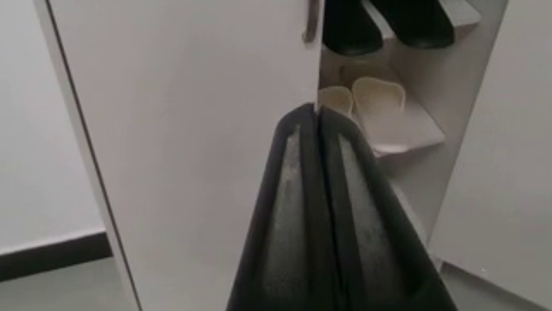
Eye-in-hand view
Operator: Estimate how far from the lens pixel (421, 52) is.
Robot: 913 millimetres
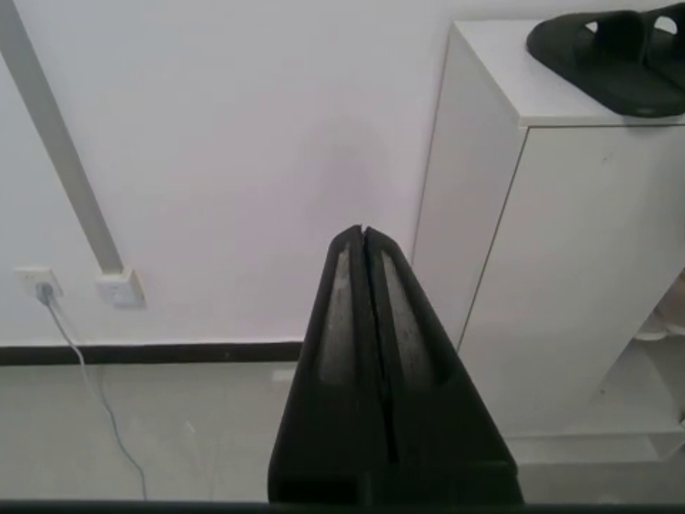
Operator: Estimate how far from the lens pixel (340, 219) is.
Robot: 887 millimetres
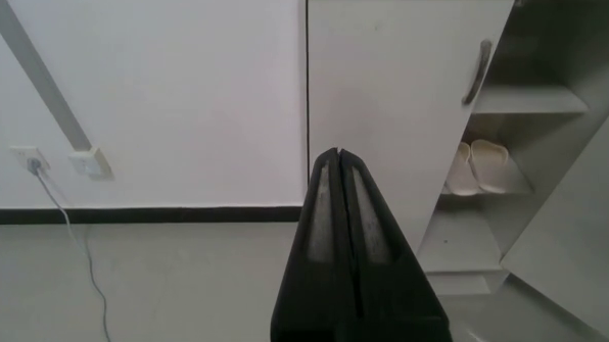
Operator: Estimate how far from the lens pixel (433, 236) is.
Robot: 941 millimetres
